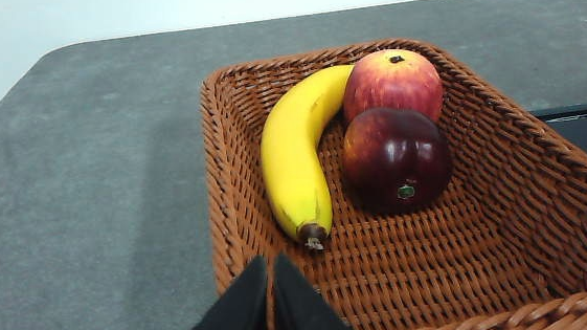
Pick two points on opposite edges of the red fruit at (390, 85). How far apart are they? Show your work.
Real size: about 6.4 cm
Edge pixels: (346, 85), (442, 85)
Apparent size = 442 - 346 = 96 px
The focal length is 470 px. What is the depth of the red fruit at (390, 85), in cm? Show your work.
Depth = focal length * real size / apparent size = 470 * 6.4 / 96 = 31.3 cm
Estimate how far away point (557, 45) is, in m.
0.52
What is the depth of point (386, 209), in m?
0.29
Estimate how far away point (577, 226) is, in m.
0.23
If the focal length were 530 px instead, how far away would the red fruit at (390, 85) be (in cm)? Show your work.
Depth = focal length * real size / apparent size = 530 * 6.4 / 96 = 35.3 cm
